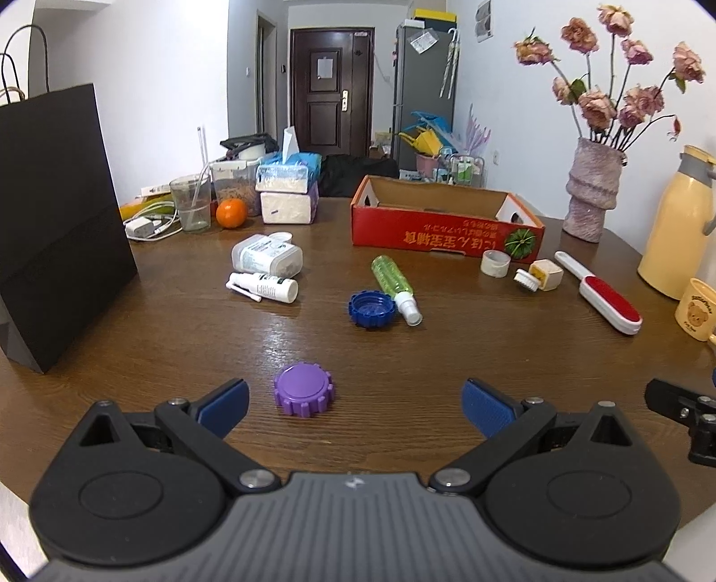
[request] What depth would a depth sensor at the camera report for the wooden table at column 448, row 358 in m? Format: JSON
[reply] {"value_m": 0.335}
[request] Does the camera see the red box at column 443, row 224 from a shorter distance than point column 166, row 43? Format: JSON
[reply] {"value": true}
[request] Find the distance between the green bottle at column 394, row 287 and the purple cap at column 304, row 390. [m] Format: JSON
[reply] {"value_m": 0.181}
[request] the camera and point column 422, row 78 less than 6m apart? Format: JSON
[reply] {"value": true}
